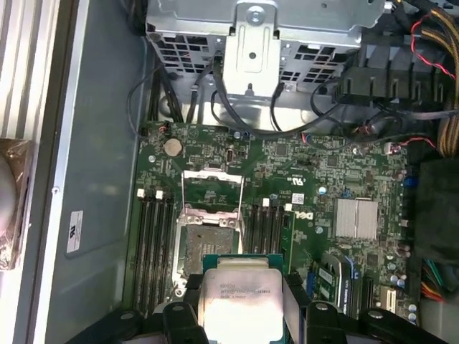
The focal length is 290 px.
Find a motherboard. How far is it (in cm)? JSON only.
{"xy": [219, 190], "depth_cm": 32.1}
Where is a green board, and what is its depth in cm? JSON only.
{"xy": [303, 178], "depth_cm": 32.0}
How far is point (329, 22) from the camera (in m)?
0.249
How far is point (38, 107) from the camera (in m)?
0.354
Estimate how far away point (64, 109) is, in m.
0.178
